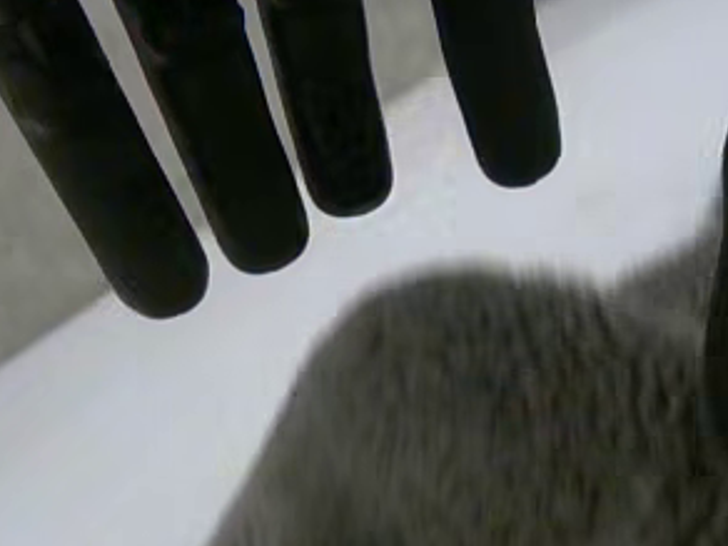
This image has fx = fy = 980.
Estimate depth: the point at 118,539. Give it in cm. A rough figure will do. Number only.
35
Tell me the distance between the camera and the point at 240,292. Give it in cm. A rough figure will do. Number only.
52
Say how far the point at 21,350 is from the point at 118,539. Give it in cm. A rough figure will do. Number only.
28
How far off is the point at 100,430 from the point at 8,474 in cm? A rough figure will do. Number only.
4
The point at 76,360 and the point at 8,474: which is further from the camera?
point at 76,360
